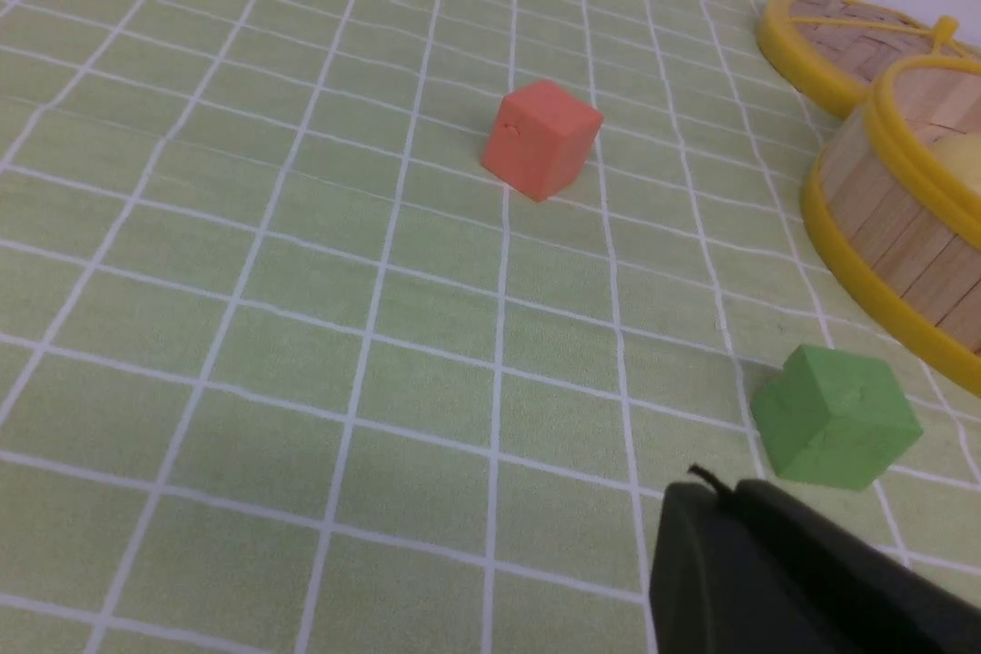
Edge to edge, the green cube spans 55 mm.
